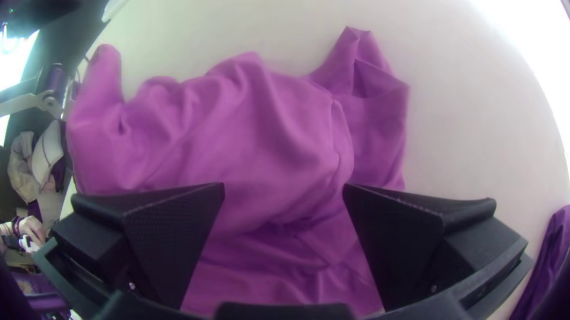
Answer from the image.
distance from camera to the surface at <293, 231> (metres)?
0.119m
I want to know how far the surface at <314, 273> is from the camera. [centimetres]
11.6cm
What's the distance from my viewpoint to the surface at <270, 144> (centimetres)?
11.6cm
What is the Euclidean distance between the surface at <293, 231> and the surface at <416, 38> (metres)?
0.220m
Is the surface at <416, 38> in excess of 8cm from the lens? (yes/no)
Yes
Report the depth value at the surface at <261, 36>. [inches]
7.9in
